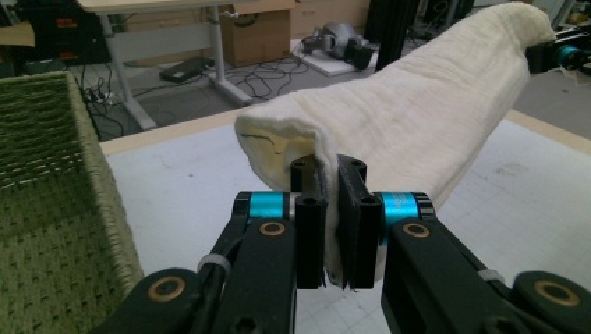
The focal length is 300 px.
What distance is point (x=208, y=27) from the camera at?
The depth is 1818 millimeters.
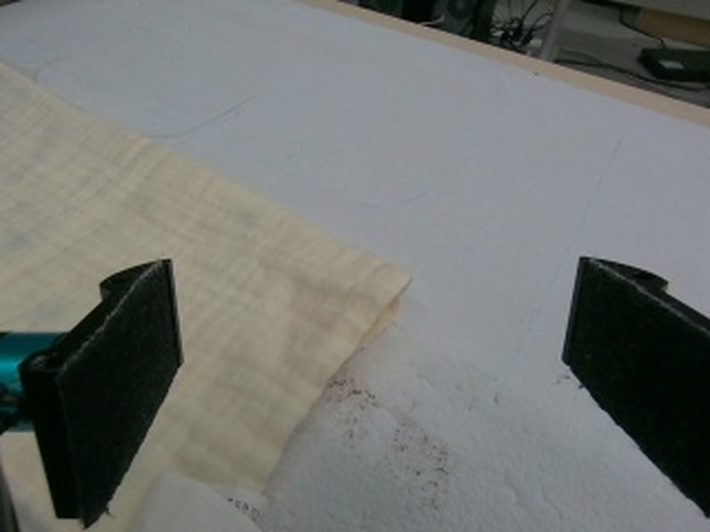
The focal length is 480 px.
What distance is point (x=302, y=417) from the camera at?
The depth is 162 millimeters.
